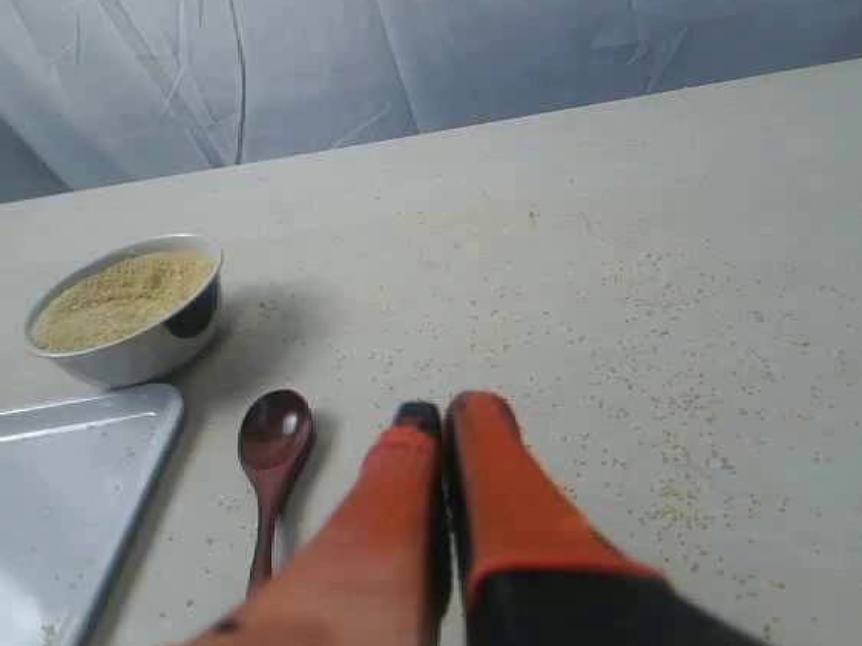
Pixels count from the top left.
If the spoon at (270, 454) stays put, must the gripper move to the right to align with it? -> nope
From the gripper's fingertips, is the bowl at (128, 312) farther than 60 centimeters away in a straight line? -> nope
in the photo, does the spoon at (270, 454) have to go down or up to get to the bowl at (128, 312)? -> up
